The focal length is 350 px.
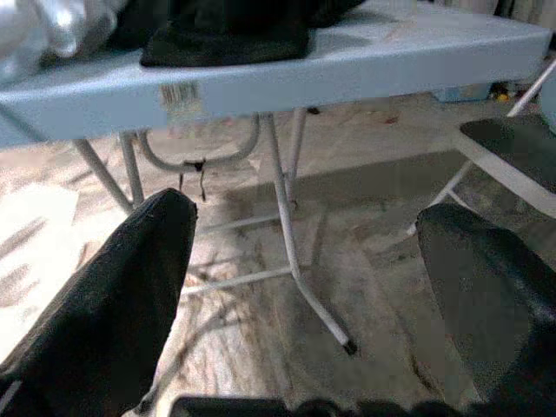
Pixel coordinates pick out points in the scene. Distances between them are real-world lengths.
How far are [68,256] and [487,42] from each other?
1.24m

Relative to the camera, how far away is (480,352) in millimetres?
73

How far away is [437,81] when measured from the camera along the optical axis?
332 mm

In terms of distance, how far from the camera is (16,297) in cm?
101.5

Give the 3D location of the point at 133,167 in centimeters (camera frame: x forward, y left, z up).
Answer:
(77.1, 32.2, 8.5)

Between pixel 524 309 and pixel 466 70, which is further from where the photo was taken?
pixel 466 70

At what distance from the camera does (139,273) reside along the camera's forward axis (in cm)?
6.7

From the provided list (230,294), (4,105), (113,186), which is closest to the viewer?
(4,105)

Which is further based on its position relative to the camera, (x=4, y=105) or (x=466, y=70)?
(x=466, y=70)

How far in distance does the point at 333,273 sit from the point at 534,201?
51.4cm

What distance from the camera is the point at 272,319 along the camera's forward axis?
90.3 cm

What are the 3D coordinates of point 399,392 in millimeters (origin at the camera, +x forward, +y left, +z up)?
(753, -260, -403)

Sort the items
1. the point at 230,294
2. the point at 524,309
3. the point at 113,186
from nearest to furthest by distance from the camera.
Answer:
the point at 524,309 → the point at 113,186 → the point at 230,294

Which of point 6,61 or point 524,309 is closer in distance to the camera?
point 524,309

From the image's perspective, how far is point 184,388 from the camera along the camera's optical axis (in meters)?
0.79

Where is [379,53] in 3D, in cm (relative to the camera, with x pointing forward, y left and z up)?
(30.0, -8.6, 13.1)

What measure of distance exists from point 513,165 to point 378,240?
45.7cm

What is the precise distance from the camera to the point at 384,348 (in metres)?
0.83

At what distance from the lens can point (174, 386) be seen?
79.1 centimetres

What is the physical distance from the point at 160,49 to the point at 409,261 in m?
0.92

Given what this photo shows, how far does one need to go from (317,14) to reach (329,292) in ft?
2.41

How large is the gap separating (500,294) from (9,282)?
1.33 metres

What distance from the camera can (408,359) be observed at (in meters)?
0.80
